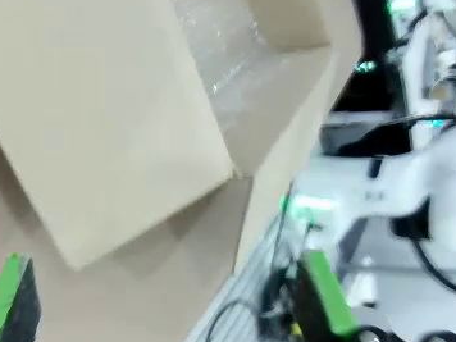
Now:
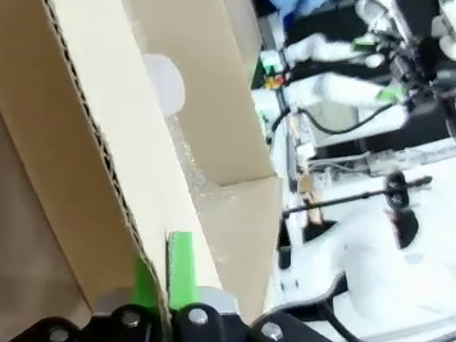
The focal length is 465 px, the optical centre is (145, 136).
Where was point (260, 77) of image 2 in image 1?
out of view
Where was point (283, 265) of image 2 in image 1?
[373, 174]
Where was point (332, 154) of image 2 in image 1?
out of view
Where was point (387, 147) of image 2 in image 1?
out of view
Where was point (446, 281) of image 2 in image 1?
out of view
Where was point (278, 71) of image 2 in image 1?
out of view
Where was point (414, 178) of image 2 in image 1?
out of view
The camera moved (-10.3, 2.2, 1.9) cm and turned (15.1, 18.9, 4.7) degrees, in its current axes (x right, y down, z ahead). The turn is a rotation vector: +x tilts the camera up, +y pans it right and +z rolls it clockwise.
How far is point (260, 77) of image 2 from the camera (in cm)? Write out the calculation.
Match in image 1: out of view, so can't triangulate
Estimated depth: about 228.6 cm
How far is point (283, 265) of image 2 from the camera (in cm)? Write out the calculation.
Match in image 1: (373, 174)
Lens distortion: too large to triangulate
Estimated depth: about 86.3 cm
